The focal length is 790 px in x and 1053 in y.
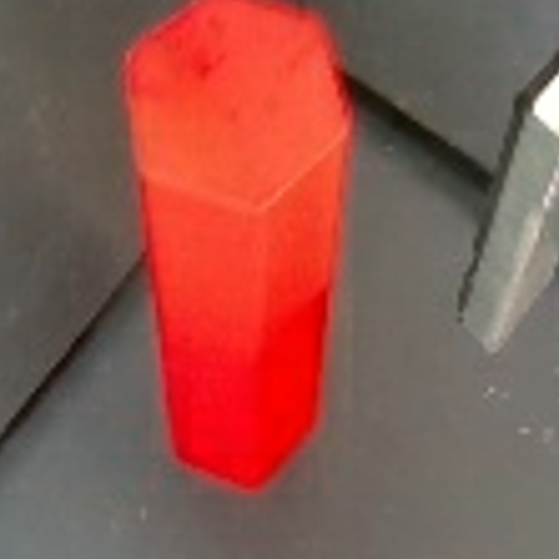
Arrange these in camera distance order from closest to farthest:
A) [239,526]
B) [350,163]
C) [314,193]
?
[314,193] → [239,526] → [350,163]

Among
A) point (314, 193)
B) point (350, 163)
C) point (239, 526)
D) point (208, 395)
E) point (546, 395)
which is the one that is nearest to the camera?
point (314, 193)

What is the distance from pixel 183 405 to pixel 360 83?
5.63 inches

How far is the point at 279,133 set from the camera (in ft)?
0.537

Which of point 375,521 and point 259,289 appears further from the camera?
point 375,521

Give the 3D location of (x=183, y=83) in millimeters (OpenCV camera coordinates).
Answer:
(-21, -32, 169)

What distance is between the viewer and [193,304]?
18.3cm

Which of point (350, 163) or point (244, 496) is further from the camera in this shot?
point (350, 163)

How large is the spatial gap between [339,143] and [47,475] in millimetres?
127

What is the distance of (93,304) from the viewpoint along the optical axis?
0.251 metres

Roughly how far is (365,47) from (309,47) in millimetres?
131

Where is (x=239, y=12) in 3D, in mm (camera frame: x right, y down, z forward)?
(-9, -46, 179)

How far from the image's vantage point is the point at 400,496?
23.9 centimetres

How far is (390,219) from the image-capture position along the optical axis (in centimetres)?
28.6

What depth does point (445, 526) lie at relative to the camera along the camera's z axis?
0.235m

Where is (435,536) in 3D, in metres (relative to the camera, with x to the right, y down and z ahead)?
(0.046, 0.056, 0.234)

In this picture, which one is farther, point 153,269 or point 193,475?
point 193,475

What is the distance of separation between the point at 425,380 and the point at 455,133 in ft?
0.237

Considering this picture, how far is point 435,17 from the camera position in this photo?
0.943 ft

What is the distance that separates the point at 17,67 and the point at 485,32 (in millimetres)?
160

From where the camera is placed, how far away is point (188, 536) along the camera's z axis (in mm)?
230

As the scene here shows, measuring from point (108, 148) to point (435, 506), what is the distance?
13.2cm

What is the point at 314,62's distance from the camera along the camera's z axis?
0.173 metres
